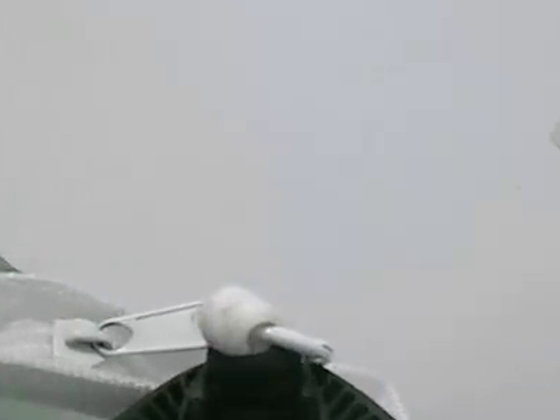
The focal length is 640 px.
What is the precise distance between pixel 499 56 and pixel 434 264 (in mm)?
144

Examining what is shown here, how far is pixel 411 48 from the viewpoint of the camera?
44.4cm

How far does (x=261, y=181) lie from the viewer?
1.495ft

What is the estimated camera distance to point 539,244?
415 millimetres

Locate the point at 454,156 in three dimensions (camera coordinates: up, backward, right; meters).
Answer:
(0.036, -0.432, 0.117)

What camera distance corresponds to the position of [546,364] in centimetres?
41.5

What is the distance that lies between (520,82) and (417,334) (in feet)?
0.592

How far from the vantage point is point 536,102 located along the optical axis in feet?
1.373

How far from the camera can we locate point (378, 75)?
17.63 inches

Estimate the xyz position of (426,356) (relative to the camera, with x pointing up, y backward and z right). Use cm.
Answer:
(-10.0, -43.3, 10.0)

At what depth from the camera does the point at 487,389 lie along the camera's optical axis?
1.394 feet

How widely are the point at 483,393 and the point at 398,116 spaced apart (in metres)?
0.196

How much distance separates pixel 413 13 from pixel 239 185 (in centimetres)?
16.6

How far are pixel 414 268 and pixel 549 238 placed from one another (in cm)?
8.9

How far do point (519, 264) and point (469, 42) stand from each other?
0.497 ft

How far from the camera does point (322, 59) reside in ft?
1.498

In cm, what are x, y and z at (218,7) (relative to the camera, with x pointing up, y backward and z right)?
(14.2, -46.8, -4.3)

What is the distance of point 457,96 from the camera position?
43.3 cm
